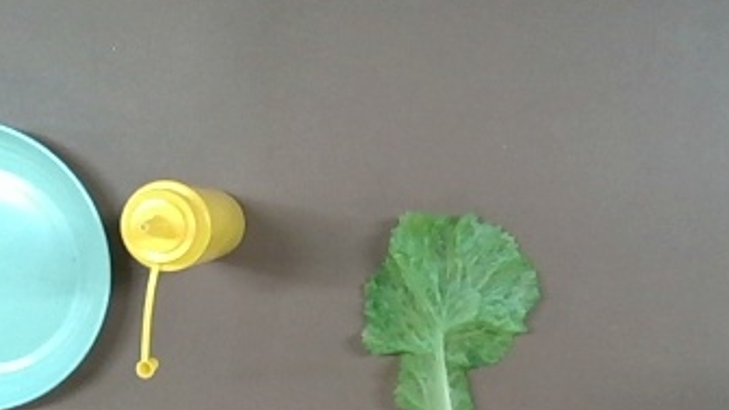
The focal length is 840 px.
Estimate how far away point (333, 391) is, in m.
0.596
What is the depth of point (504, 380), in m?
0.594
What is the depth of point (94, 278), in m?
0.569
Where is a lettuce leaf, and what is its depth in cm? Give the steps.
Position in the image: (452, 296)
Opposite edges: (365, 298), (502, 357)
Size in the image = √((502 - 365)² + (357 - 298)²) = 149 px
Real size ≈ 10.4 cm
Depth = focal length · real size / size in the image = 840 · 10.4 / 149 = 58.6 cm
